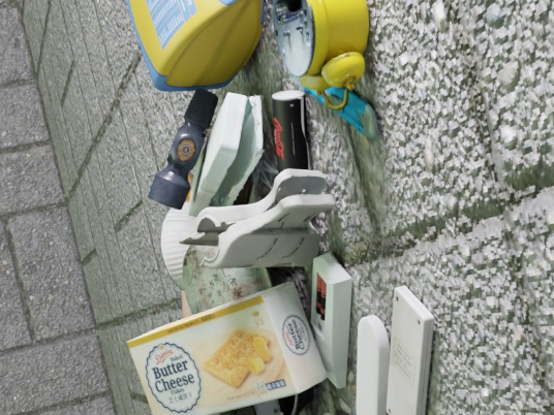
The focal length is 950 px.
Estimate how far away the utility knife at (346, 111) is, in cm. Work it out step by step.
Edges: (302, 77), (379, 133)
True size across the view: about 8.3 cm
Apparent size = sqrt((379 - 302)^2 + (133 - 77)^2) = 95 px
Depth = focal length * true size / apparent size = 950 * 8.3 / 95 = 83.0 cm
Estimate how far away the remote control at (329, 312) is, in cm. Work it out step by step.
Edges: (331, 254), (331, 382)
True size across the view: about 12.8 cm
Apparent size = 382 - 254 = 128 px
Depth = focal length * true size / apparent size = 950 * 12.8 / 128 = 95.0 cm
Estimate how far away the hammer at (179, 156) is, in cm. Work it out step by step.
Edges: (214, 93), (163, 204)
True size across the view: about 14.9 cm
Apparent size = sqrt((214 - 163)^2 + (204 - 93)^2) = 122 px
Depth = focal length * true size / apparent size = 950 * 14.9 / 122 = 116.0 cm
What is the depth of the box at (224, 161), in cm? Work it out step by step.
Edges: (237, 94), (195, 215)
True size across the view: about 13.8 cm
Apparent size = sqrt((237 - 195)^2 + (215 - 94)^2) = 128 px
Depth = focal length * true size / apparent size = 950 * 13.8 / 128 = 102.4 cm
